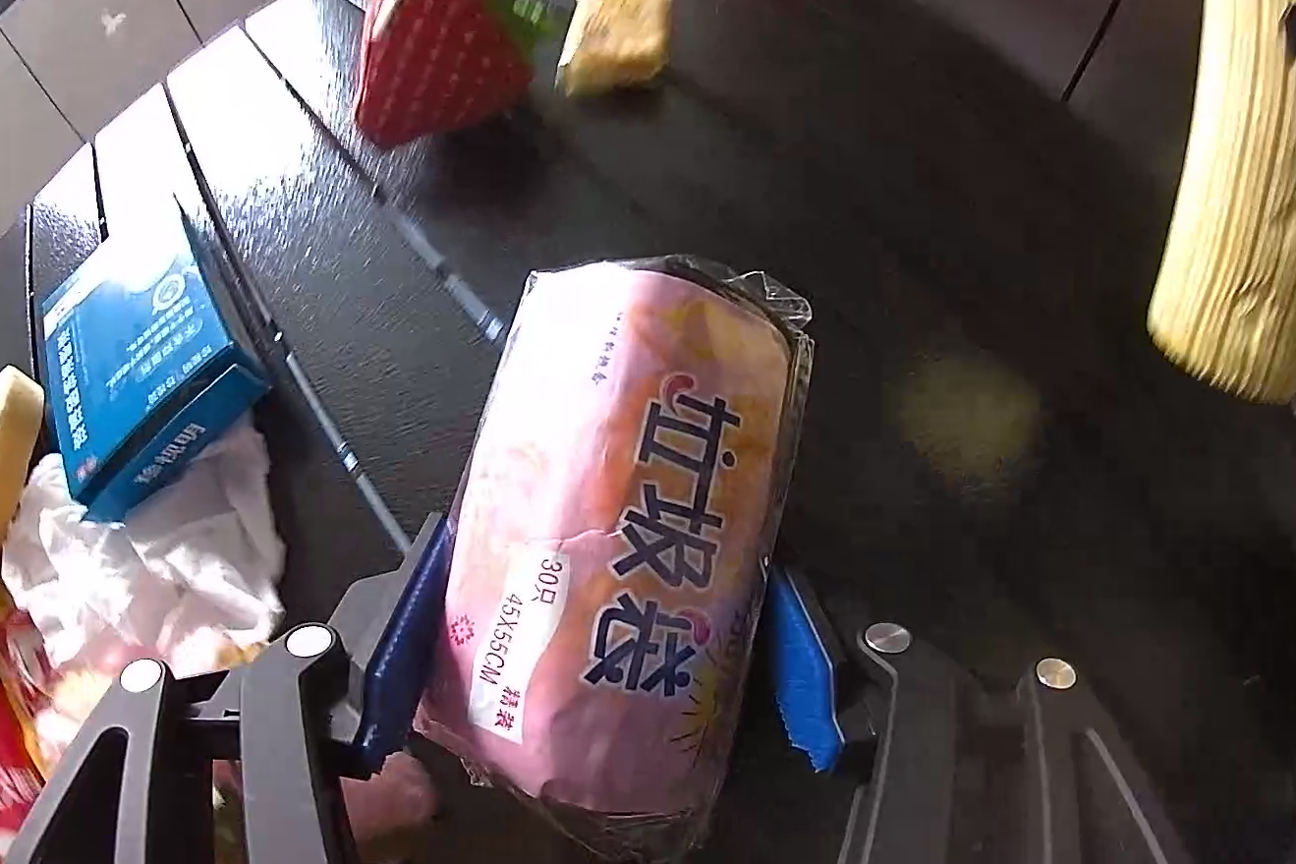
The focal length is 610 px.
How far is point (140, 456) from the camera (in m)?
0.138
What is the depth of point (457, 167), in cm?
20.0
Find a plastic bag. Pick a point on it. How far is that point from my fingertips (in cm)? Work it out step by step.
Where the fingertips would meet: at (599, 537), depth: about 13.1 cm
Plastic bag: at (634, 447), depth: about 9.4 cm
Ahead = object depth - fingertip depth = 9.4 - 13.1 = -3.7 cm
Right of the fingertips: about 0.5 cm
Down from the fingertips: about -2.4 cm
Straight-line distance = sqrt(ahead^2 + right^2 + down^2) = sqrt((-3.7)^2 + 0.5^2 + (-2.4)^2) = 4.4 cm
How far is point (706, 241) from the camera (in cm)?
18.0
